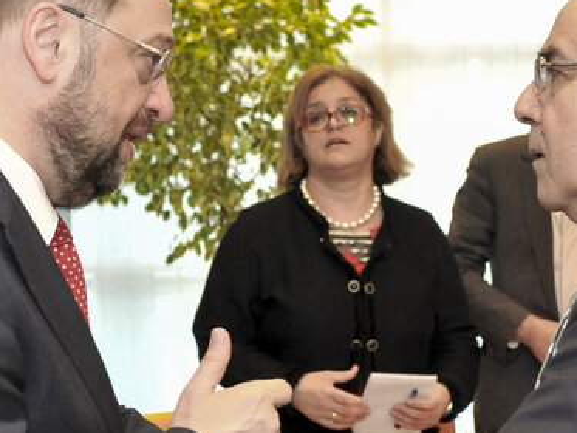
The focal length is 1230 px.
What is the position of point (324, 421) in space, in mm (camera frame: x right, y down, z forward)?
(97, 559, 3325)

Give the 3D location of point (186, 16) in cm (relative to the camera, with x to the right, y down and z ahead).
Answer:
(-41, -81, 505)

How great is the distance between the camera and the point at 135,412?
6.72 feet

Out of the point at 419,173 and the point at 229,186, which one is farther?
the point at 419,173

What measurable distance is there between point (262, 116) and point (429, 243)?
1726 mm

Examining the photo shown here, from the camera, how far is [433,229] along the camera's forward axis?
3.77 metres

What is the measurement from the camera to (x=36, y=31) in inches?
64.2

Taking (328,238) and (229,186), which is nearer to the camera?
(328,238)

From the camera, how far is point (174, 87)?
5.04 metres

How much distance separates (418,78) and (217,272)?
3758mm

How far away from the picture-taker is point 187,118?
509 centimetres

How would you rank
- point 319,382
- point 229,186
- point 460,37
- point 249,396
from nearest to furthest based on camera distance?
1. point 249,396
2. point 319,382
3. point 229,186
4. point 460,37

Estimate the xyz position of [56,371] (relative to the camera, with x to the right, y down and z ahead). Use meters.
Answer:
(-0.28, 0.19, 1.48)

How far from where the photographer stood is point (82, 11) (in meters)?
1.66

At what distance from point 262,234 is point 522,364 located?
2.85ft

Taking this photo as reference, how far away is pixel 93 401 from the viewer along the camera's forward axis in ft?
5.08

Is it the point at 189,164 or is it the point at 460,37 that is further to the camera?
the point at 460,37

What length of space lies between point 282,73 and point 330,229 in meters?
1.52

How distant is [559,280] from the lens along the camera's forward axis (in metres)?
3.59

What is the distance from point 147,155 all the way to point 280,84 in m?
0.63

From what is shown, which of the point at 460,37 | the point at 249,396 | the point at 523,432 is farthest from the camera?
the point at 460,37

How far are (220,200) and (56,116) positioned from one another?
346 cm

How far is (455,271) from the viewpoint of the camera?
3724 mm
